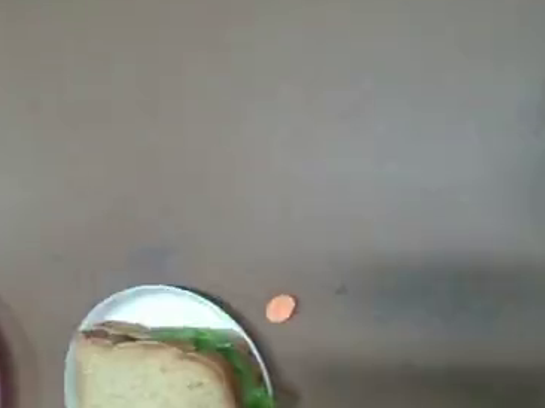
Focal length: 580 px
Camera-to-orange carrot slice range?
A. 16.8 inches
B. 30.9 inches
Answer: A
